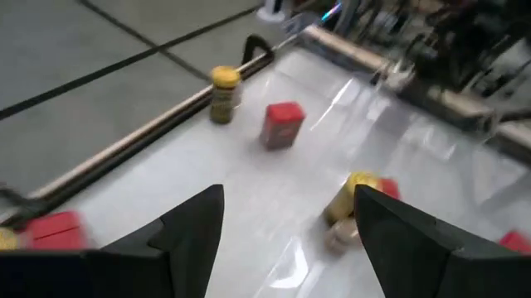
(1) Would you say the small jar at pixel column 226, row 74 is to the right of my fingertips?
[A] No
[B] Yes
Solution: A
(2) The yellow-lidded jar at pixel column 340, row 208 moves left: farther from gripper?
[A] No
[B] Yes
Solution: A
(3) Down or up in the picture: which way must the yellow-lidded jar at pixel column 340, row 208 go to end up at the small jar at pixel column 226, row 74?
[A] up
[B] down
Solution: A
